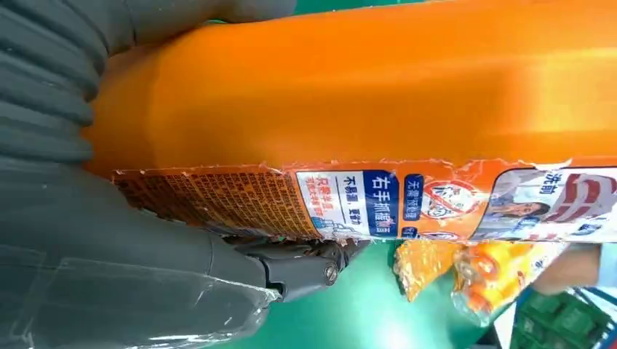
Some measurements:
Looking through the camera, the spot at 369,299 is about 41 centimeters away.
The spot at 305,331 appears at a camera distance of 37 centimeters.
The distance from the camera to the spot at 381,267 is 40 centimeters.
Along the camera's viewing axis, the spot at 338,320 is 39 centimeters out.
